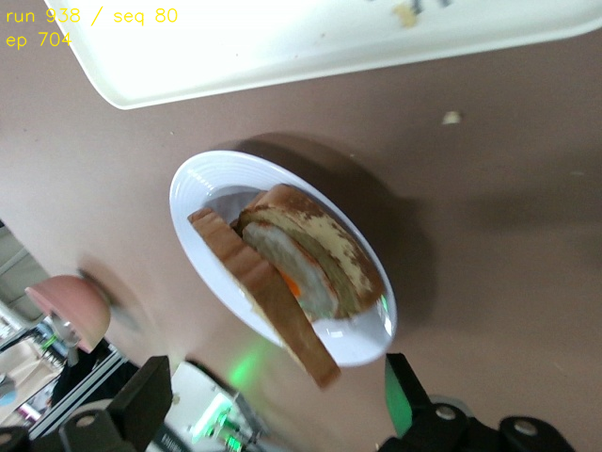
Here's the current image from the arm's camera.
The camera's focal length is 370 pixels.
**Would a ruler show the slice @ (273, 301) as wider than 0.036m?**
no

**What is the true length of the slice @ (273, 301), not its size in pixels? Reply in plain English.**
Somewhere around 0.150m.

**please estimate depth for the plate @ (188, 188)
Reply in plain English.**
0.300m, roughly.

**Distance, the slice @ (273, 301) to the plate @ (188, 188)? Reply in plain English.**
Just about 0.138m.

